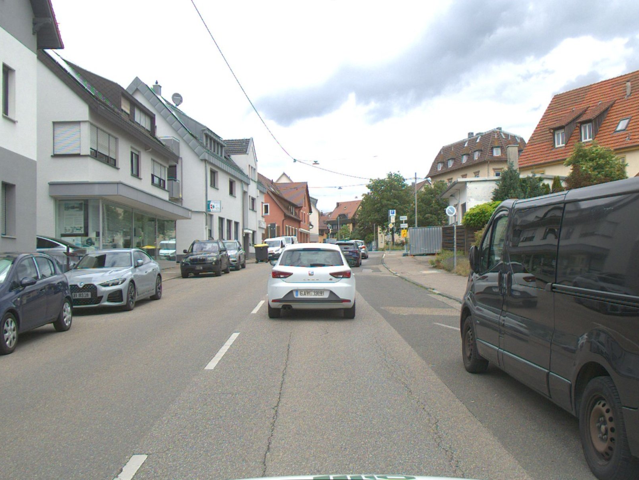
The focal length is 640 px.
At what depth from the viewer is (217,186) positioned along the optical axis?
163 feet

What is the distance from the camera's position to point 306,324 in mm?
11833

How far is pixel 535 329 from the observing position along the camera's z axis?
18.3 ft

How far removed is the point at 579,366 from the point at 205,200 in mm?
42643

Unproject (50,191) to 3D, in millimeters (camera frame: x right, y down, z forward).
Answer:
(-11372, -1968, 27440)

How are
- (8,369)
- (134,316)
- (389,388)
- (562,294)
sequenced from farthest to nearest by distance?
(134,316) → (8,369) → (389,388) → (562,294)

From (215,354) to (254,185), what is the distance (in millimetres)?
53753

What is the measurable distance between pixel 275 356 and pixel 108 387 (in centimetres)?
231

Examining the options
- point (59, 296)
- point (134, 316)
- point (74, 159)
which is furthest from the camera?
point (74, 159)

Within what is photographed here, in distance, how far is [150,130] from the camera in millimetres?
37983

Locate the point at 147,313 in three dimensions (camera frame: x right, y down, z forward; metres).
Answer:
(-3.93, 1.59, 14.79)

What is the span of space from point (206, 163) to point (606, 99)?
30198mm

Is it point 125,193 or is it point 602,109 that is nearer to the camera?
point 125,193

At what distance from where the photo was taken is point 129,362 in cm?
845

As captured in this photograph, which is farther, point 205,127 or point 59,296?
point 205,127

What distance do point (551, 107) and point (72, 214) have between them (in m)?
39.9

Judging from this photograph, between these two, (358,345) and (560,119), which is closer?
(358,345)

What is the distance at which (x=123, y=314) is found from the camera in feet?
48.8

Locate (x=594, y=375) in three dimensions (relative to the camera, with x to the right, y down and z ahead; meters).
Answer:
(1.96, 0.92, 4.57)

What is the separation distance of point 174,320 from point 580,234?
9.74 metres

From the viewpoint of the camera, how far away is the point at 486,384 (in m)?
6.99

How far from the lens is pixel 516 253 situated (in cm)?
615

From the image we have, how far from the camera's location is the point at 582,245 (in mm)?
4632
